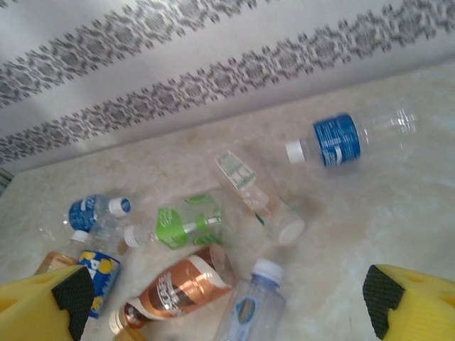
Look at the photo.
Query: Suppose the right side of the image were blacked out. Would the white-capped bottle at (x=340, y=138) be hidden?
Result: Yes.
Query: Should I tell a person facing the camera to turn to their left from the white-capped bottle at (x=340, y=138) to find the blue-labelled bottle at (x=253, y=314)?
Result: No.
